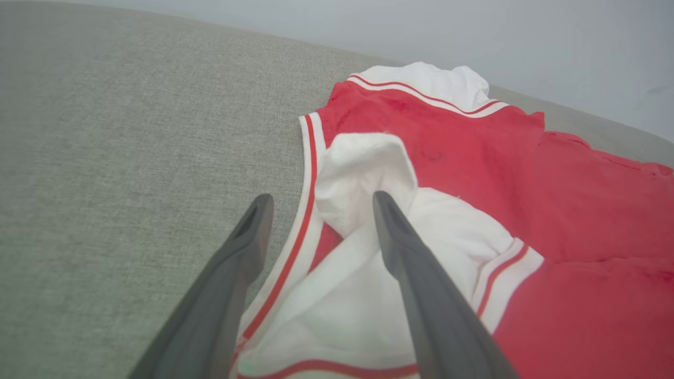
**Is the spot at pixel <232, 194> located more distant from the camera compared to the spot at pixel <409, 235>? Return a boolean.**
True

**Depth-wise, which is further back, the spot at pixel <261, 187> or the spot at pixel <623, 102>?**
The spot at pixel <623, 102>.

**What's the depth of the spot at pixel <457, 264> in this frame? (Unit: inches)**
5.2 inches.

**the depth at the spot at pixel <551, 229>? (Unit: inches)**
7.3 inches.

**Under 8.2 inches from the camera, the spot at pixel <158, 132>? Return a boolean.**
True

